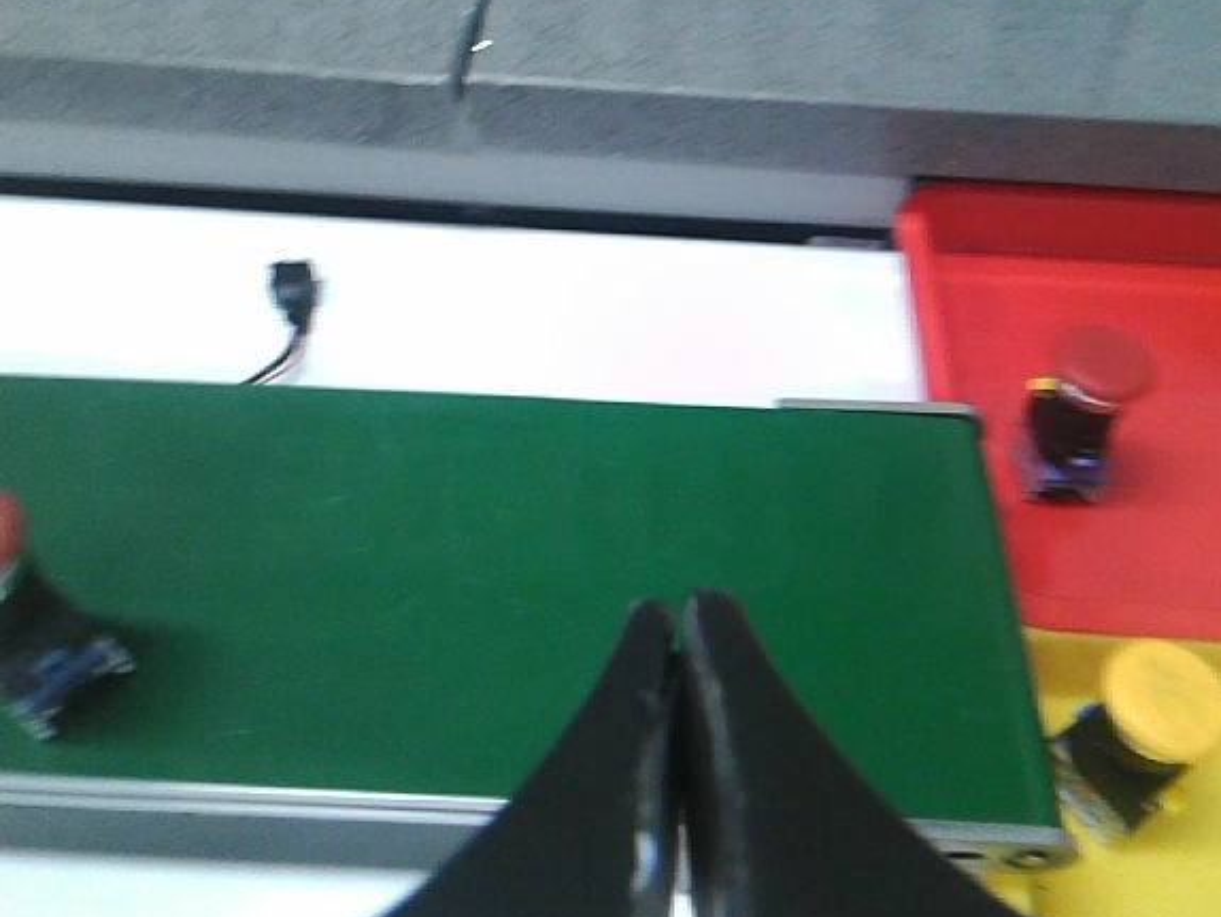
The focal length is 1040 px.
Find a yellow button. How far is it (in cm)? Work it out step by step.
Position in the image: (1171, 703)
Opposite edges: (1167, 641), (1167, 762)
Size in pixels = 762 - 641 = 121 px
True size ≈ 3.7 cm
Depth = focal length * true size / size in pixels = 1040 * 3.7 / 121 = 31.8 cm
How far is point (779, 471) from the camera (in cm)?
37.5
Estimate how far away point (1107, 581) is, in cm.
42.7
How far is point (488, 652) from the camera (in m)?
0.33
